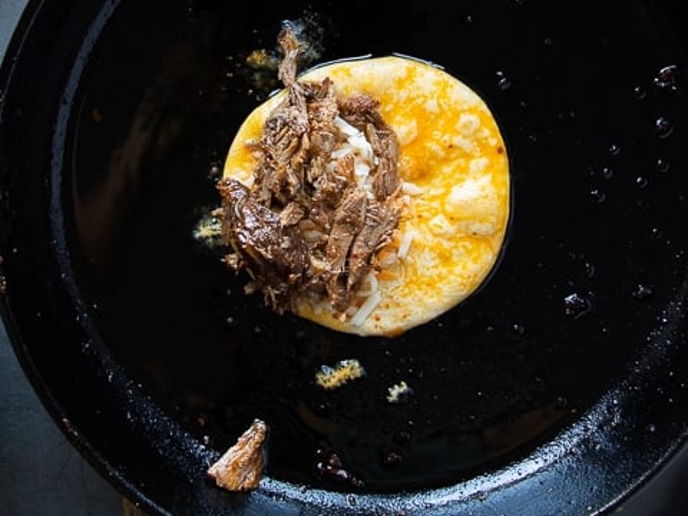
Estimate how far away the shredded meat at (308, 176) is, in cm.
60.6
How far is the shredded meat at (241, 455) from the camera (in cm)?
61.1
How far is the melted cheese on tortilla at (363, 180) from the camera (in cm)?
62.7
